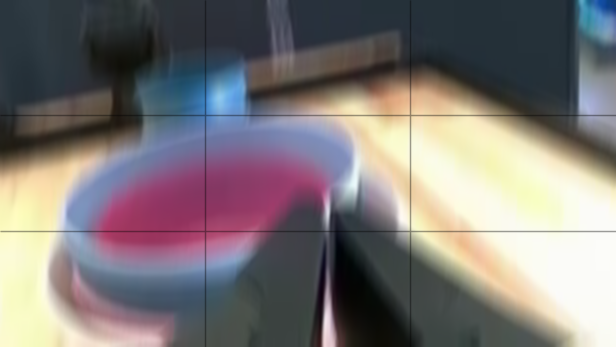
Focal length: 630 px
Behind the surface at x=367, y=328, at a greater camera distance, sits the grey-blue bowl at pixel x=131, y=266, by 177 mm.
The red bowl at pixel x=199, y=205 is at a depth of 378 mm.
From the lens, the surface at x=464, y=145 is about 606 mm away.
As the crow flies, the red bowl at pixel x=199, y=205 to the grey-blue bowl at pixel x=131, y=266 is 121 mm.
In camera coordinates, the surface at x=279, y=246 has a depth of 86 mm.
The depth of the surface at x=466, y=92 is 751 mm.
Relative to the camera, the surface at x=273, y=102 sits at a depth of 803 mm.
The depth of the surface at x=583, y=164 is 540 mm.
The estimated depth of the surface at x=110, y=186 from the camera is 349 mm.
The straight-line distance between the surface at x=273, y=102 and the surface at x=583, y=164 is 389 mm.
